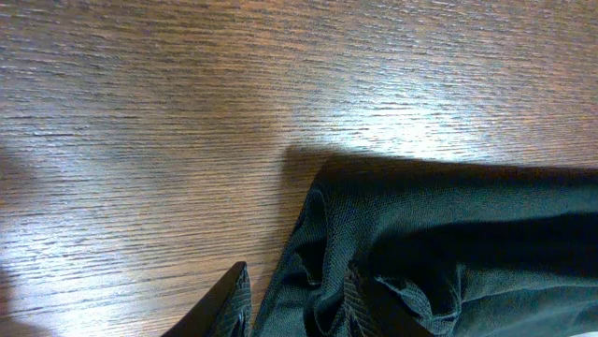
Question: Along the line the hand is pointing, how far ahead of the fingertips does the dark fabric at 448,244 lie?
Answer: 4 centimeters

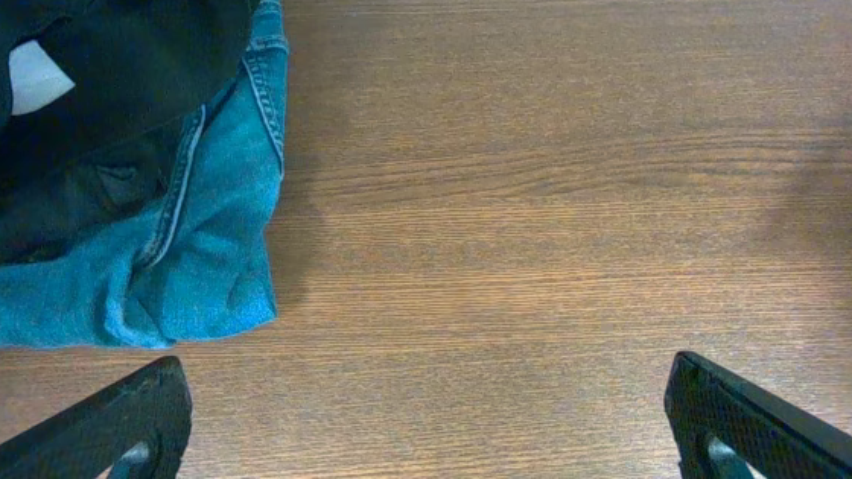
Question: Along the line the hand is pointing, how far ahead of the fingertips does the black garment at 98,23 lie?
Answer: 18 centimeters

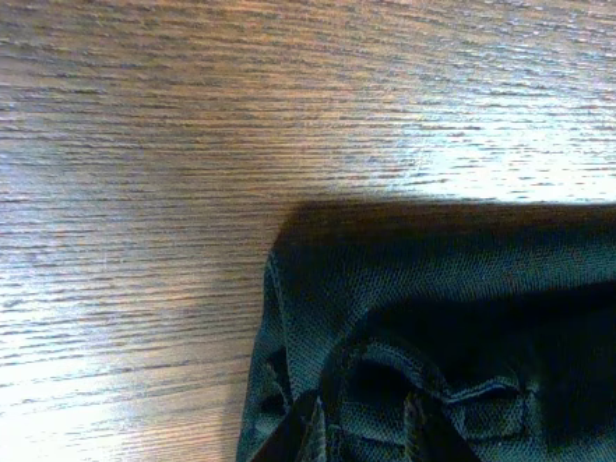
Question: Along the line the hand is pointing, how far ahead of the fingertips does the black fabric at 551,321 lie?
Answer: 4 centimeters

